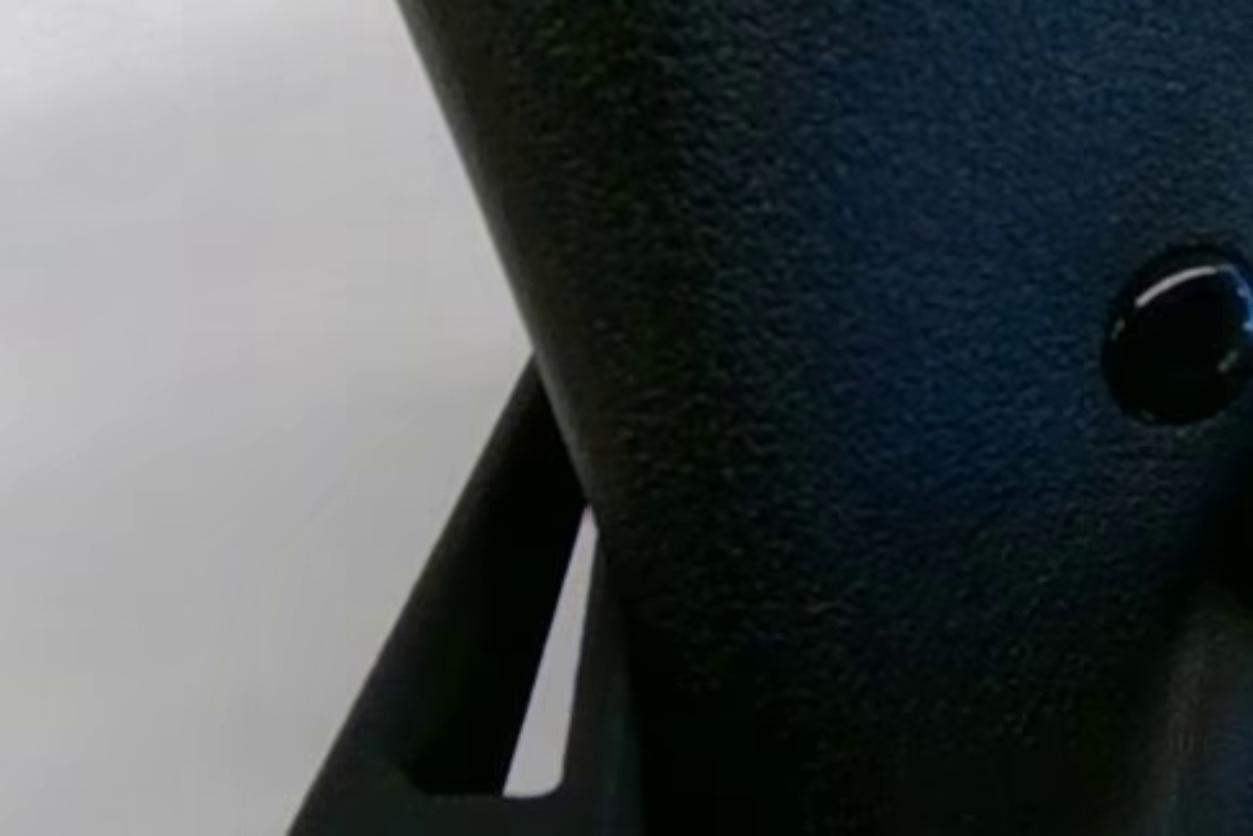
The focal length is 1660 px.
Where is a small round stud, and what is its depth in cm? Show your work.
Location: (1182, 329)
Endpoints: (1147, 425), (1223, 254)
Apparent size = √((1223 - 1147)² + (425 - 254)²) = 187 px
Physical size ≈ 1.2 cm
Distance = focal length · physical size / apparent size = 1660 · 1.2 / 187 = 10.7 cm
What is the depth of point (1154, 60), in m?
0.094
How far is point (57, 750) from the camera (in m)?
0.227
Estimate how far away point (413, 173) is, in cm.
21.1
